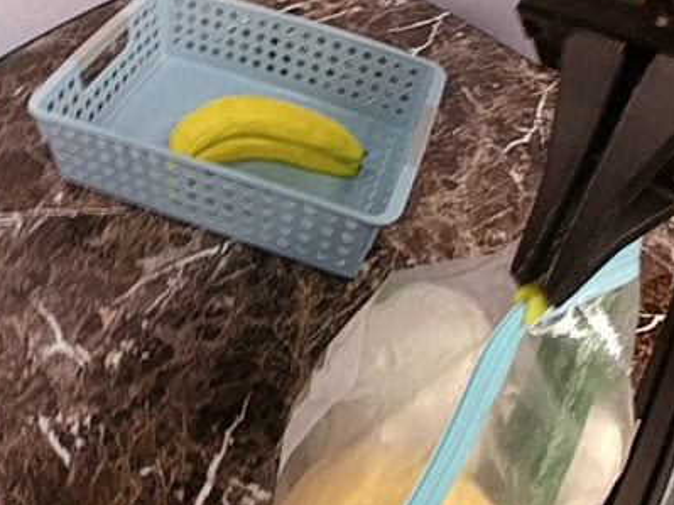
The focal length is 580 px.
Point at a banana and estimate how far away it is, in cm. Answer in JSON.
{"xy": [244, 127], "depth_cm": 42.9}
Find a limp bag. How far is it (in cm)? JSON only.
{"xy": [458, 439], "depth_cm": 14.1}
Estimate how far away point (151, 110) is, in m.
0.498
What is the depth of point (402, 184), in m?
0.391
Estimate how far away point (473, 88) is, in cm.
62.4
